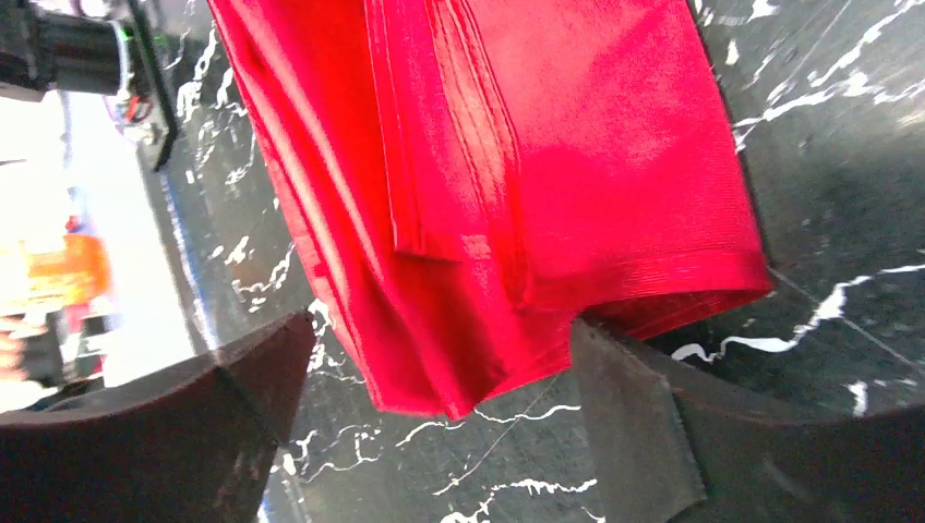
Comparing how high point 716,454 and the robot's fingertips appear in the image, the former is lower.
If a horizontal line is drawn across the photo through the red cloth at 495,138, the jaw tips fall below it.
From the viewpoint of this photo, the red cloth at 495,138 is 15.3 centimetres away.
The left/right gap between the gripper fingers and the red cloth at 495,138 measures 1.9 centimetres right.
